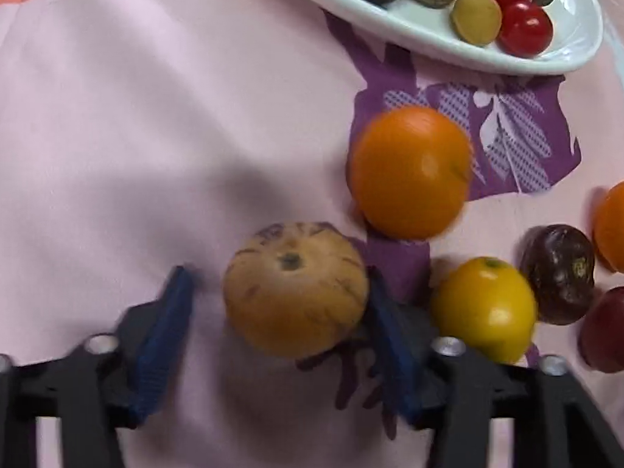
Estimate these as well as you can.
1. Do you think the tan striped fruit at (296, 288) is too wide for the gripper fingers if they open to 6.4 centimeters?
No
2. Imagine someone sliding the yellow fruit at (484, 309) over to the tan striped fruit at (296, 288). Right or left, in the image?
Left
3. What 3D move in camera directions (left/right, up/down, forward/back) takes the dark purple fruit at (557, 272) to the position of the yellow fruit at (484, 309)? Answer in cm.
4.4 centimeters to the left / 0.3 centimeters down / 1.5 centimeters back
4. In the photo, compared with the yellow fruit at (484, 309), is the large orange at (411, 172) down or up?
Up
